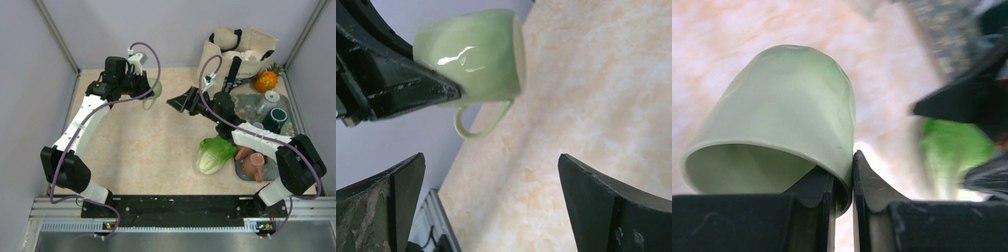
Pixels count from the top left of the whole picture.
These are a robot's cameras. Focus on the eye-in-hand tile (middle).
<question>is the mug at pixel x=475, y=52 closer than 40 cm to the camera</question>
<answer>yes</answer>
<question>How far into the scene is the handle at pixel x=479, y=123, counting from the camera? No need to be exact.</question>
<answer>68 cm</answer>
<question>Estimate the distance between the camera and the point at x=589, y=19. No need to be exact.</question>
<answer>48 cm</answer>
